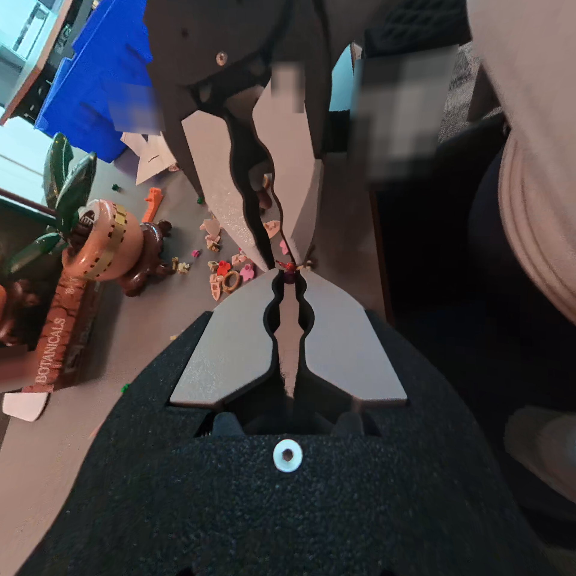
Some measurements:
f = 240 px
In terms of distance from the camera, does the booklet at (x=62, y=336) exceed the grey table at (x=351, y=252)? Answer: Yes.
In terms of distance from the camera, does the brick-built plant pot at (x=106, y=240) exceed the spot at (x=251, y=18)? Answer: Yes.
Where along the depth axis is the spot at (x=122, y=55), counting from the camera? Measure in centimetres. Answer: About 32.3 centimetres from the camera.
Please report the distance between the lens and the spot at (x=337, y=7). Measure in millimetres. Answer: 129 millimetres, roughly.
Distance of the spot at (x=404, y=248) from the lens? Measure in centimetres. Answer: 27.3 centimetres.
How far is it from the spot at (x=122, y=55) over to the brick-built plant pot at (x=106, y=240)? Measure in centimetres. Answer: ~29.7 centimetres
